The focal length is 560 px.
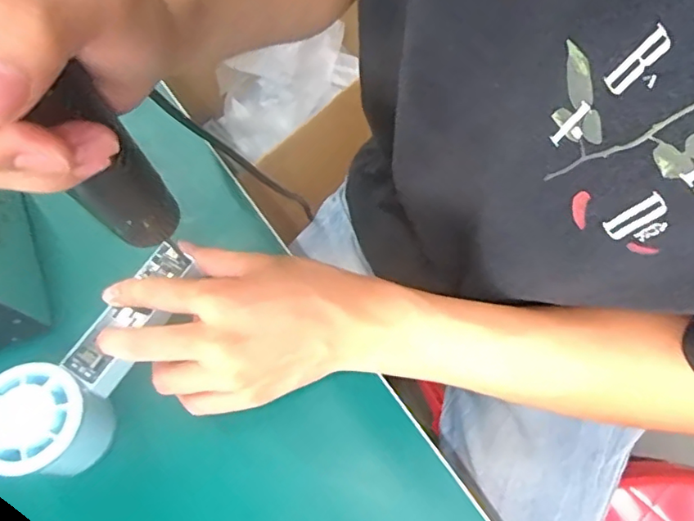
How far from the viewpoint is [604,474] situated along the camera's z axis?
0.446 m

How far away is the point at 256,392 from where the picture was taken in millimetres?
322

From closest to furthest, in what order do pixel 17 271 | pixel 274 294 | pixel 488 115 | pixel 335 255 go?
pixel 488 115, pixel 274 294, pixel 17 271, pixel 335 255

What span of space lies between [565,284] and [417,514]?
0.162m

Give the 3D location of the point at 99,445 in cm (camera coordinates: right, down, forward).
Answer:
(-14.8, 11.1, 34.5)

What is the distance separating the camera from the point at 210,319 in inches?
11.94

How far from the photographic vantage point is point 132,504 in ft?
1.117

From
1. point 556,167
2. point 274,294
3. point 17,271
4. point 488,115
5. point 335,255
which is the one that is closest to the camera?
point 556,167

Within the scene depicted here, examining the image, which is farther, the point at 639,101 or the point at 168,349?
the point at 168,349

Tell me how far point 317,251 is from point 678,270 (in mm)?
386

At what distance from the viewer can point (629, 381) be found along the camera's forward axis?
0.990 ft

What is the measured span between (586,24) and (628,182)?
0.063 m

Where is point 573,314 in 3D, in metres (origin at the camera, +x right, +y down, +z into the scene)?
(0.130, 0.031, 0.313)

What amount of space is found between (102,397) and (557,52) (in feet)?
1.027

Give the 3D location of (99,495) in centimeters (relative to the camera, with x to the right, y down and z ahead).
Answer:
(-14.6, 13.9, 33.9)

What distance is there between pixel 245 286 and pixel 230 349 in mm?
36

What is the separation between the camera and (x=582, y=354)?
30.4 cm

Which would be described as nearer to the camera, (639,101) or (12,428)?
(639,101)

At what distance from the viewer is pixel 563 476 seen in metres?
0.431

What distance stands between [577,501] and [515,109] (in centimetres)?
32.7

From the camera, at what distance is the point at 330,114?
867 mm

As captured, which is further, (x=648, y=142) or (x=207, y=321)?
(x=207, y=321)

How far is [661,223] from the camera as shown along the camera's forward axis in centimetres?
21.3
